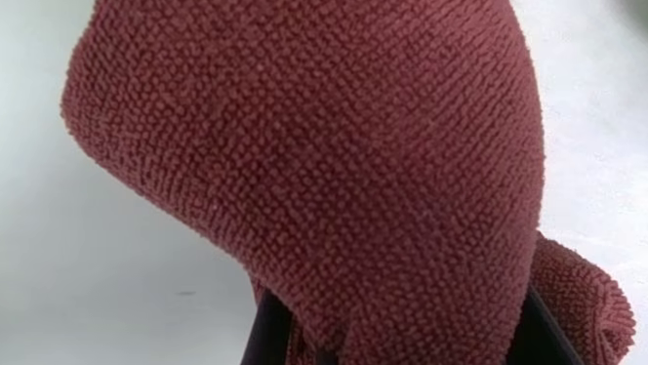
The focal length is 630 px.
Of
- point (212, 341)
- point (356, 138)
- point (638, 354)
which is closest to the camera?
point (356, 138)

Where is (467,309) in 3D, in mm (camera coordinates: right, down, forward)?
(19, 17, 82)

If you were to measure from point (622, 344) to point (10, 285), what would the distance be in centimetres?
19.4

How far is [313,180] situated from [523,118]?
30mm

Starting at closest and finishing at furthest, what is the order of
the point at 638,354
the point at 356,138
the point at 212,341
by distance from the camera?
the point at 356,138 → the point at 638,354 → the point at 212,341

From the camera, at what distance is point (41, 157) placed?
21.2 centimetres

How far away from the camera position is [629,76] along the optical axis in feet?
0.597

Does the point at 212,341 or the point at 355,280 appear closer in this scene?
the point at 355,280

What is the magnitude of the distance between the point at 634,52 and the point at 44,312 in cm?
20.6

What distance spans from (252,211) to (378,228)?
0.059ft

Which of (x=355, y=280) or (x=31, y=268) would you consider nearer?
(x=355, y=280)

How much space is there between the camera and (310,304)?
3.51 inches

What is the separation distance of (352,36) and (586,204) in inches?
5.15

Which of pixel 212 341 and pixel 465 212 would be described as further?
pixel 212 341

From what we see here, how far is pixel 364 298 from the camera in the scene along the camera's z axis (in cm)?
8.5

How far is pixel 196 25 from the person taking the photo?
0.279 feet

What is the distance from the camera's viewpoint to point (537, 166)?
0.089 metres

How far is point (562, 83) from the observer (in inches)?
7.28

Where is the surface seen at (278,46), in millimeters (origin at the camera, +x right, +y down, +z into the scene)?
(-6, -17, 83)

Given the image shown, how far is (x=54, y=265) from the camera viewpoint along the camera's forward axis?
214 millimetres

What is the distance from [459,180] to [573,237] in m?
0.121

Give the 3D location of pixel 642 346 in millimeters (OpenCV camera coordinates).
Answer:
(98, 50, 186)

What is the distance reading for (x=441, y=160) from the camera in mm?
82
